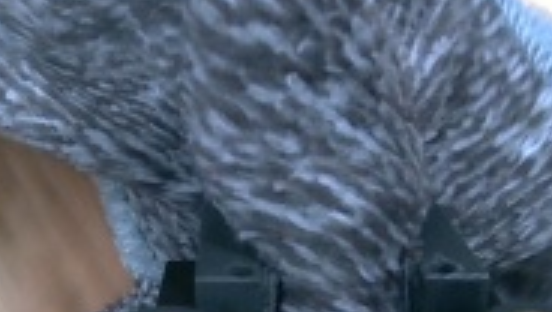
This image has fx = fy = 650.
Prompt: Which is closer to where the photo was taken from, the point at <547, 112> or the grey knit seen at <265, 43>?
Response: The closer one is the grey knit seen at <265, 43>.

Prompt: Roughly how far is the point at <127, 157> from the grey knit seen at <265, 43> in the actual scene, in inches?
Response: 1.8 in

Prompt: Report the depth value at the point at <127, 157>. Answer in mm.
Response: Approximately 119 mm.

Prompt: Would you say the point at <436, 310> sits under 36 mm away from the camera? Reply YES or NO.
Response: NO

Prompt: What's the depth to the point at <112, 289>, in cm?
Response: 20.2 cm, roughly.

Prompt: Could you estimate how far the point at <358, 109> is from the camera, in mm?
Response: Roughly 84 mm from the viewpoint.

